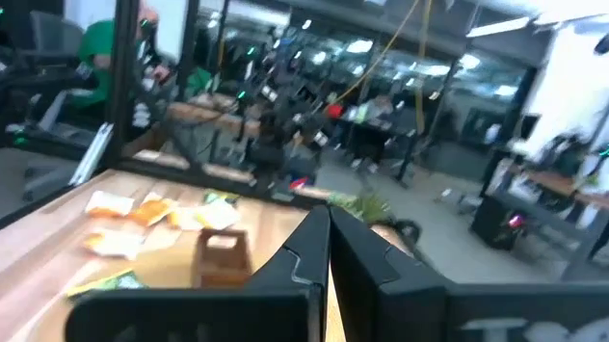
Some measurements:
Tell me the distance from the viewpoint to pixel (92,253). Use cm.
45.2

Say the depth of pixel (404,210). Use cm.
364.4

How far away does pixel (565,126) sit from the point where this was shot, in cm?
381.4

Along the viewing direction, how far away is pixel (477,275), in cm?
256.1

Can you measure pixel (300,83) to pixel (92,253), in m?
0.471

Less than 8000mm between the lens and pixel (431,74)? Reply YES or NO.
YES

